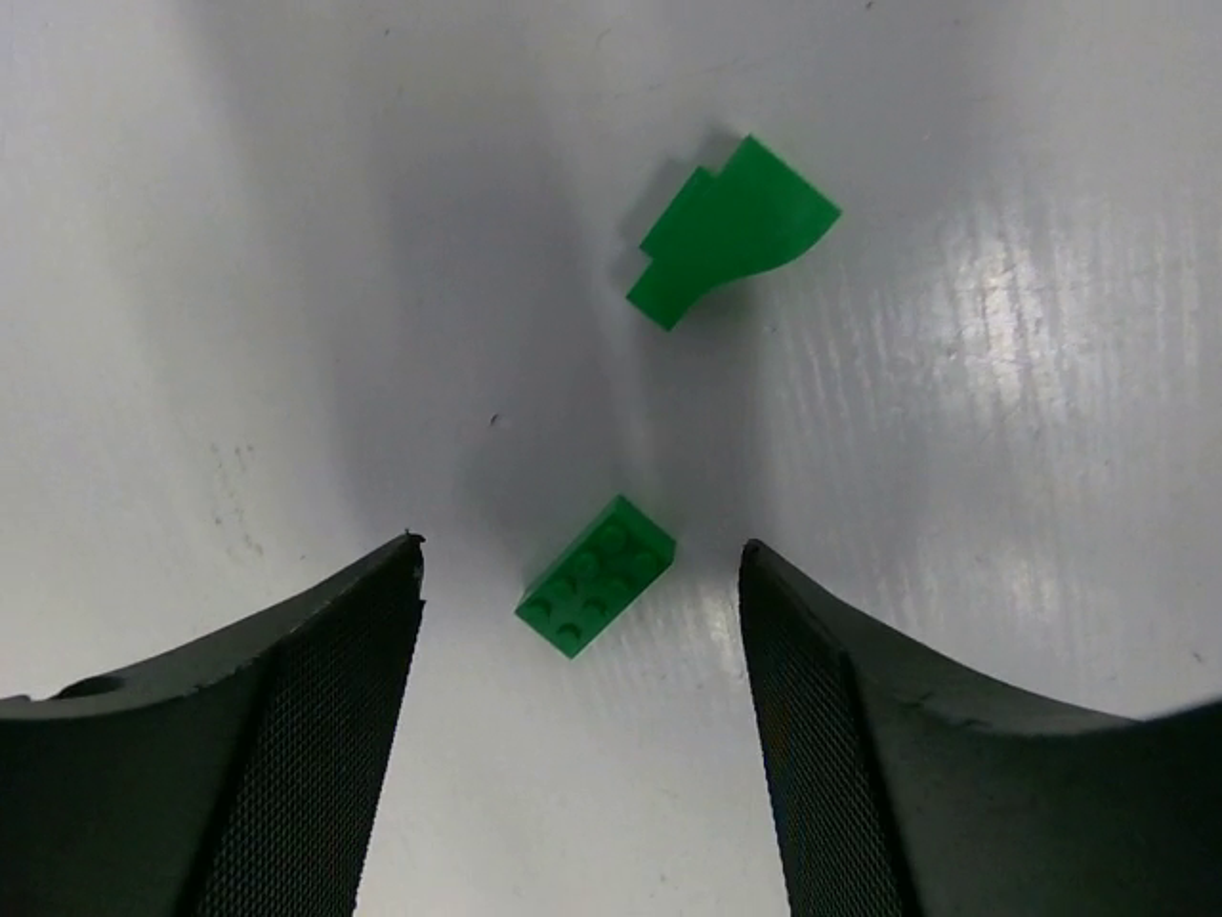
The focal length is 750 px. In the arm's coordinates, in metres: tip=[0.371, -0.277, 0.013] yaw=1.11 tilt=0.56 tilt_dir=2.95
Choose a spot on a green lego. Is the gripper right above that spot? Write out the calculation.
Green lego: at (617, 558)
Where the gripper would land: (578, 551)
Error right in the image: about 0.008 m
Error up in the image: about -0.002 m
Image right, in the arm's axes = (cos(yaw), sin(yaw)) = (cos(1.11), sin(1.11)) = (0.445, 0.896)
Image up, in the arm's axes = (-sin(yaw), cos(yaw)) = (-0.896, 0.445)
Move = error right * image right + error up * image up = 0.008 * (0.445, 0.896) + (-0.002) * (-0.896, 0.445) = (0.005, 0.006) m
Goal = tip + move = (0.371, -0.277) + (0.005, 0.006) = (0.376, -0.271) m
Length of the move = sqrt(0.005^2 + 0.006^2) = 0.008 m
Lined up (within 0.02 m)? 0.008 < 0.02, so yes
